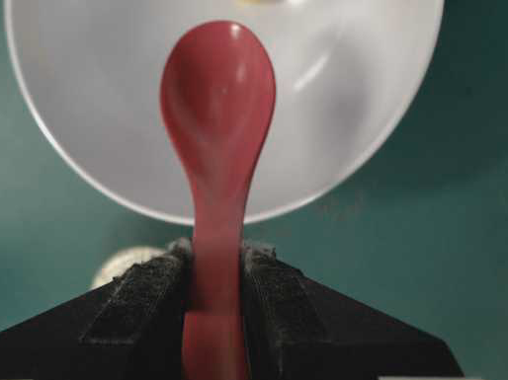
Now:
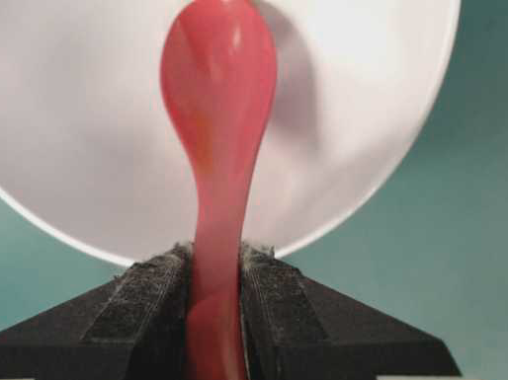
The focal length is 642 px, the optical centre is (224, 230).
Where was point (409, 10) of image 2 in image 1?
[409, 27]
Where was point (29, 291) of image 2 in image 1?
[28, 264]
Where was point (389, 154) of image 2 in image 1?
[377, 128]
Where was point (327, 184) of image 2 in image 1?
[323, 155]
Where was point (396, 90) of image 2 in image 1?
[390, 85]
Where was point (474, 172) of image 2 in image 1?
[445, 205]
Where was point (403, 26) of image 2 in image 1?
[403, 39]
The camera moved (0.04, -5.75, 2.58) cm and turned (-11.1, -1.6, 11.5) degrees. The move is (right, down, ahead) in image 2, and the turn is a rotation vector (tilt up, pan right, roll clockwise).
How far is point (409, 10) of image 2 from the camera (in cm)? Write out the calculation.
Match in image 1: (409, 27)
Lens distortion: small
With the camera's turn undone = (409, 27) rotated by (11.1, 1.6, -11.5) degrees = (385, -162)
Disparity in y = -162 - 10 = -172 px
Pixels from centre = -162 - 230 = -392 px
Depth = (focal length · move down - pixels from centre · move ahead) / disparity = (642 · (-5.75) - (-392) · 2.58) / (-172) = (-3691.5 - (-1011.36)) / (-172) = -2680.14 / (-172) = 15.6 cm
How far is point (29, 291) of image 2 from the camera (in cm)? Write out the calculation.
Match in image 1: (28, 264)
Lens distortion: small
With the camera's turn undone = (28, 264) rotated by (11.1, 1.6, -11.5) degrees = (45, 177)
Disparity in y = 177 - 291 = -114 px
Pixels from centre = 177 - 230 = -53 px
Depth = (focal length · move down - pixels from centre · move ahead) / disparity = (642 · (-5.75) - (-53) · 2.58) / (-114) = (-3691.5 - (-136.74)) / (-114) = -3554.76 / (-114) = 31.2 cm
